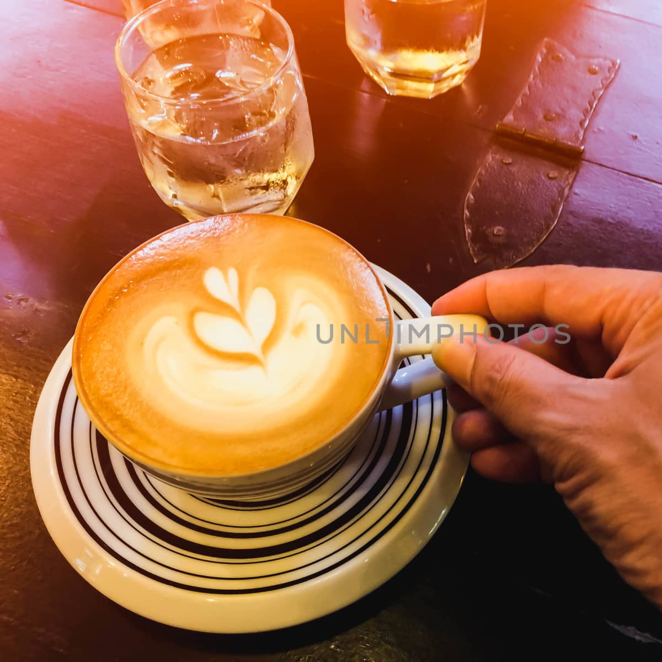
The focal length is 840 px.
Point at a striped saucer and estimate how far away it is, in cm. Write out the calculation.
Location: (236, 536)
Opposite edges: (48, 529), (454, 497)
Size in the image = √((454 − 48)² + (529 − 497)²) = 407 px
Actual size ≈ 13.3 cm
Depth = focal length × actual size ÷ size in the image = 840 × 13.3 ÷ 407 = 27.4 cm
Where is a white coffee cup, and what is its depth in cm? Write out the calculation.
Location: (356, 423)
Opposite edges: (133, 462), (486, 324)
Size in the image = √((486 − 133)² + (462 − 324)²) = 379 px
Actual size ≈ 12.3 cm
Depth = focal length × actual size ÷ size in the image = 840 × 12.3 ÷ 379 = 27.3 cm
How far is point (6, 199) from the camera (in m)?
0.369
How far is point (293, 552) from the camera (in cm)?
27.2
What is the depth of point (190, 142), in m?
0.321
